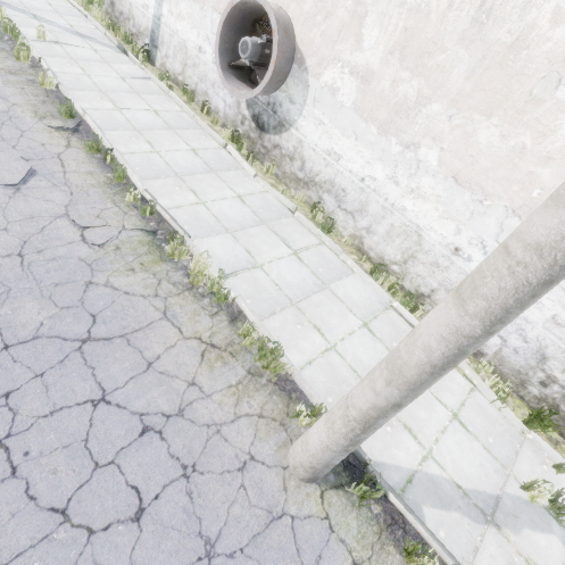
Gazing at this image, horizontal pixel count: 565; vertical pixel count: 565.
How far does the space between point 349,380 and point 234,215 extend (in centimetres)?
406

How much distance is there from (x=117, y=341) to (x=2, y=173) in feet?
12.9

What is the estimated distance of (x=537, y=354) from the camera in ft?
21.9

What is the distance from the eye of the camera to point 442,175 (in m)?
6.76

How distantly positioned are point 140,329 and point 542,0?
7424mm

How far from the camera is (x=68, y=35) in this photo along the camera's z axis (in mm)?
10942

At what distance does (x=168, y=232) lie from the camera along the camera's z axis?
6.60 metres

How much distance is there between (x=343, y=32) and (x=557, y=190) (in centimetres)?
679

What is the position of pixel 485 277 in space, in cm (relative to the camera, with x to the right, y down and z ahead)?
(134, -4, 246)

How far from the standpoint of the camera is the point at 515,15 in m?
5.33

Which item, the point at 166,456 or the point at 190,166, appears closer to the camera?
the point at 166,456

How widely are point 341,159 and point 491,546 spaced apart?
696cm

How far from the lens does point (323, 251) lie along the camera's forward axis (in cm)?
802

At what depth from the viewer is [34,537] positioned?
3.34 meters

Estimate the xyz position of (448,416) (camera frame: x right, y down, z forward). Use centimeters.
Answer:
(266, 213, 617)

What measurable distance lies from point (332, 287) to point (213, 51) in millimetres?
7682

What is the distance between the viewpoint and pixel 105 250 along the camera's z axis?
5759 mm

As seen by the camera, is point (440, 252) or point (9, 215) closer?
point (9, 215)

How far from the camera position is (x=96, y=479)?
3793 mm

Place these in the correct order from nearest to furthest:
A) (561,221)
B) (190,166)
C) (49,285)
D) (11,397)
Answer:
(561,221) < (11,397) < (49,285) < (190,166)

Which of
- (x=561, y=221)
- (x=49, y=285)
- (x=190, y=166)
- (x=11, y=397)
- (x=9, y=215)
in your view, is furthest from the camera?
(x=190, y=166)

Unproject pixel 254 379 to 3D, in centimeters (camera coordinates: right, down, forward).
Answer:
(-41, 134, 526)
